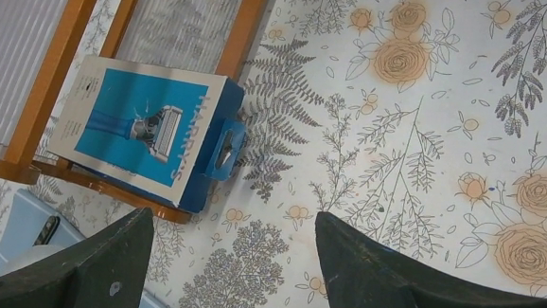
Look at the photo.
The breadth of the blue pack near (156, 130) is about 114 millimeters.
